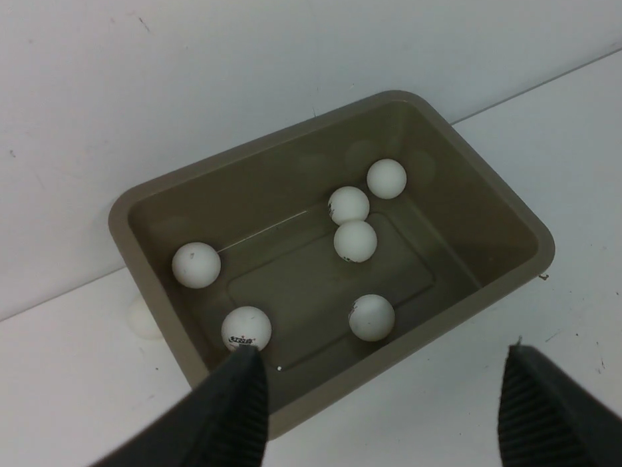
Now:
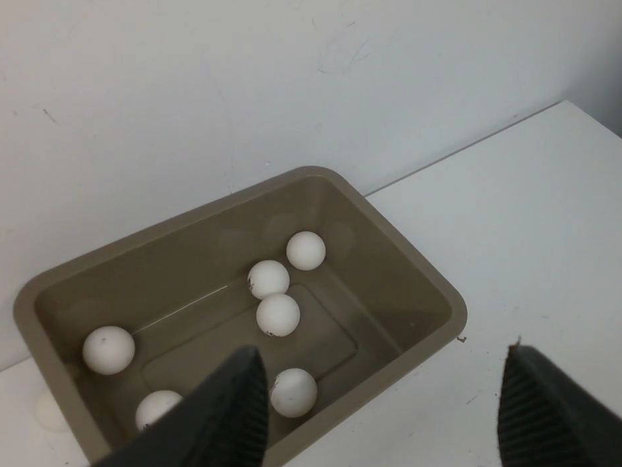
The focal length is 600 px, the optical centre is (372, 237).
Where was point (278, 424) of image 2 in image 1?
[355, 346]
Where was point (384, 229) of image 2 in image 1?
[469, 159]
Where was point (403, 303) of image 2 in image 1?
[485, 236]
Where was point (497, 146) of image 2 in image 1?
[592, 76]
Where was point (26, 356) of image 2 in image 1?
[122, 266]
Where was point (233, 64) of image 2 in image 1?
out of view
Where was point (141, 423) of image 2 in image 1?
[226, 336]
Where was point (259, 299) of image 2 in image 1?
[338, 225]
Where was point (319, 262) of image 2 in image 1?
[399, 191]
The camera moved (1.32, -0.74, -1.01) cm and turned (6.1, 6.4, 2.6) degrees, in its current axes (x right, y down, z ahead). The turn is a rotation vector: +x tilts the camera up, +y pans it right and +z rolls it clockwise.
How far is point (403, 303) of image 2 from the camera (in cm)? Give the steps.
Match in image 1: (485, 236)
Lens distortion: small
Corrected for the turn = (485, 236) rotated by (-6.1, -6.4, -2.6) degrees = (418, 296)
Parallax in x = 418 − 403 = 15 px
Pixels from centre = 418 − 372 = 46 px
Depth = (focal length × move right − pixels from centre × move ahead) / parallax = (600 × 1.32 − 46 × (-1.01)) / 15 = (792 − (-46.46)) / 15 = 838.46 / 15 = 55.9 cm
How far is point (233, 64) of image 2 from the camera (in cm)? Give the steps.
Match in image 1: out of view, so can't triangulate
Estimated depth ≈ 45.4 cm
